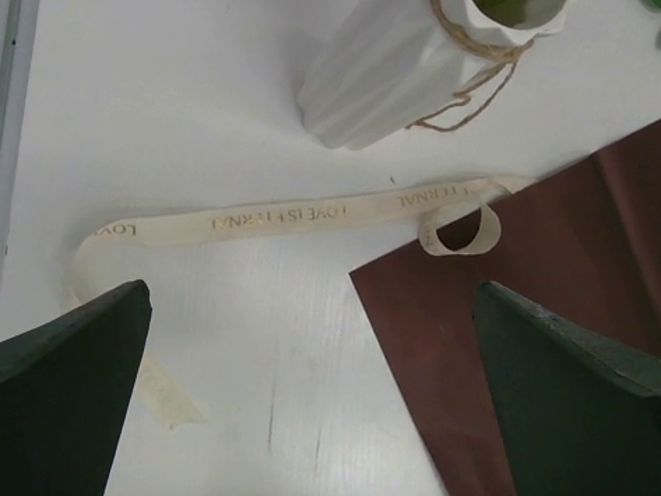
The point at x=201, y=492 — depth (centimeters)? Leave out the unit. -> 42.5
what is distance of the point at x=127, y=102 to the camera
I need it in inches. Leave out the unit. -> 16.1
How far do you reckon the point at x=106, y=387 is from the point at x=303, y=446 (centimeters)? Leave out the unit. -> 35.3
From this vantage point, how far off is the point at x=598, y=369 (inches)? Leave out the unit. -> 3.4
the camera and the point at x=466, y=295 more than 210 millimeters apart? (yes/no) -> yes
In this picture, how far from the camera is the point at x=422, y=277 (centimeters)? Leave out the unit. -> 47.5
